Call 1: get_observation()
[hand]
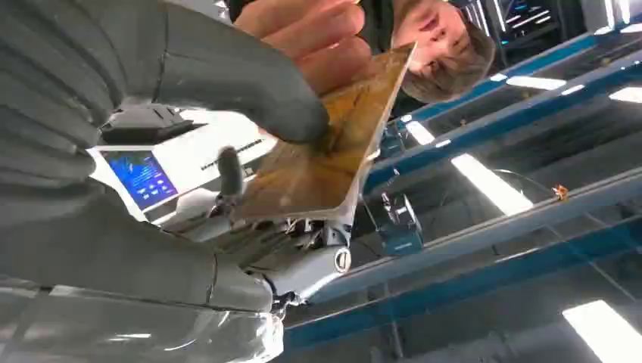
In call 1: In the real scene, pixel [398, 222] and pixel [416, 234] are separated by 0.5 ft, point to point.
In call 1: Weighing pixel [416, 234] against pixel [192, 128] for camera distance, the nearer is pixel [192, 128].
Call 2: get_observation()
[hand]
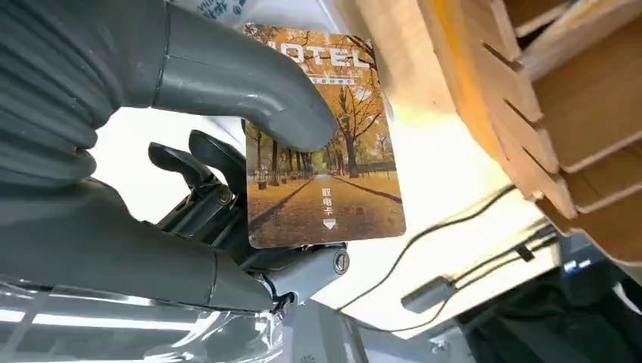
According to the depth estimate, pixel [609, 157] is 0.5 ft from the camera.
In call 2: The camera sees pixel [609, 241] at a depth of 0.5 ft.
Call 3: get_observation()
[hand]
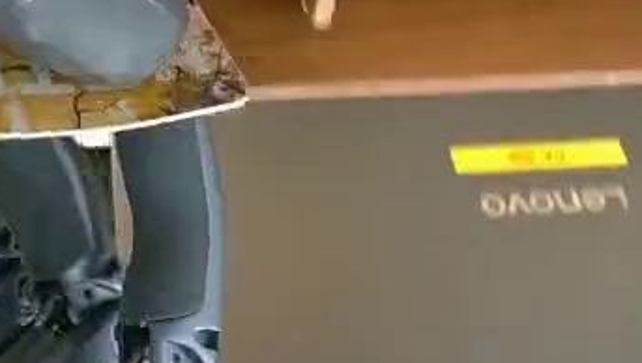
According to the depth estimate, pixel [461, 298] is 1.0 ft from the camera.
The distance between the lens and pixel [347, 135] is 1.1 ft.
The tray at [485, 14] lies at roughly 0.6 ft from the camera.
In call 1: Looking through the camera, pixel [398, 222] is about 7.4 ft away.
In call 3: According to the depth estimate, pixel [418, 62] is 0.5 ft from the camera.
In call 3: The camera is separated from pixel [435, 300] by 1.0 ft.
